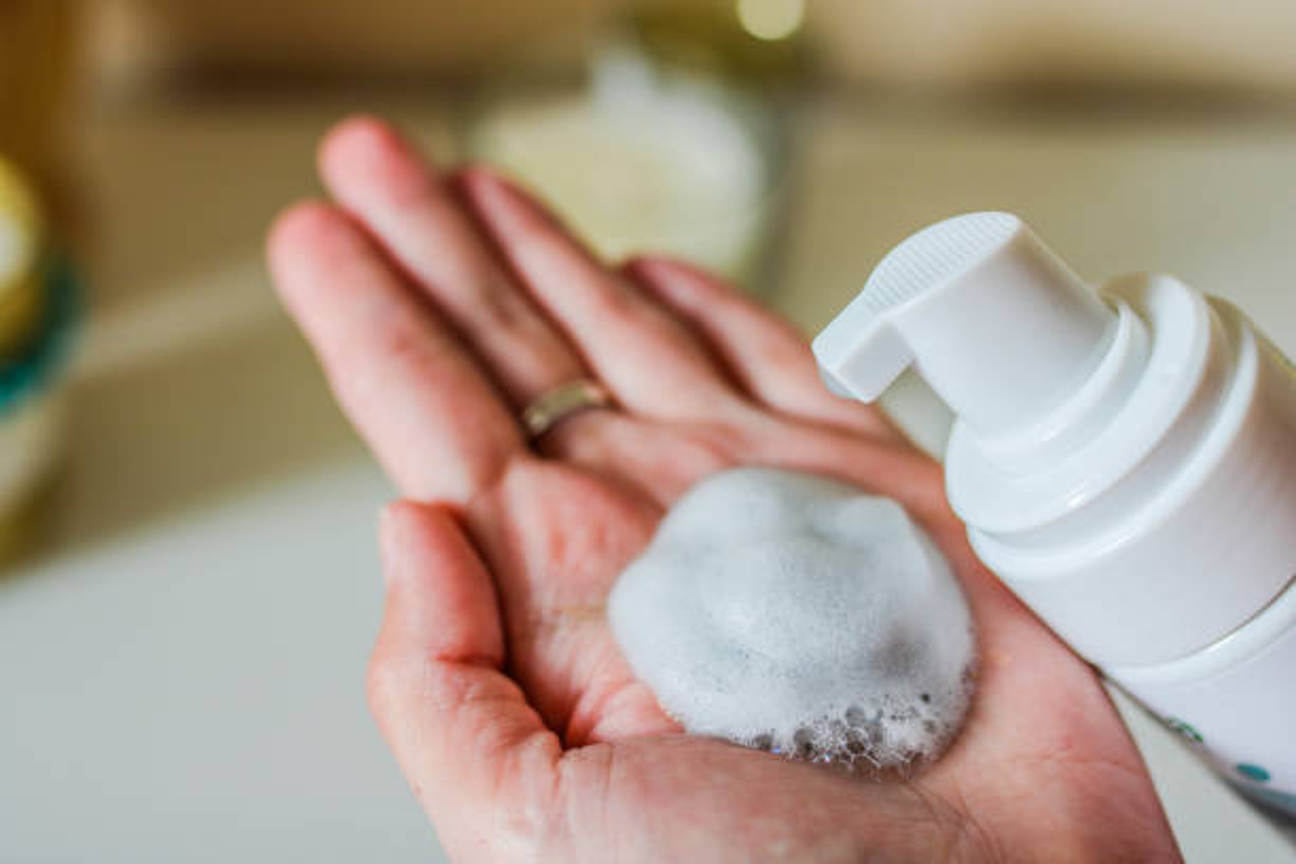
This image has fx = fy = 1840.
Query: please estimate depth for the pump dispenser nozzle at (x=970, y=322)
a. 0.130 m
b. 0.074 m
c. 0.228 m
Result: c
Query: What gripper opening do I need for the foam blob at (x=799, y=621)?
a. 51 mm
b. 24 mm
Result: a
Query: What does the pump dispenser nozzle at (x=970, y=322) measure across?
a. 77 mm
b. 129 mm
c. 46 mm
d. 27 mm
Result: d
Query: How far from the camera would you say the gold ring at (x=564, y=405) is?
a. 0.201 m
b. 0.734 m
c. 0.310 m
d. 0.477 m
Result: c
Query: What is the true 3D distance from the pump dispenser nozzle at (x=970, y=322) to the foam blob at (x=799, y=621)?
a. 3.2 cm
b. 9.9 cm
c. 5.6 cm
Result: c
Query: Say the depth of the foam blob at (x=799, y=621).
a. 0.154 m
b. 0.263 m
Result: b
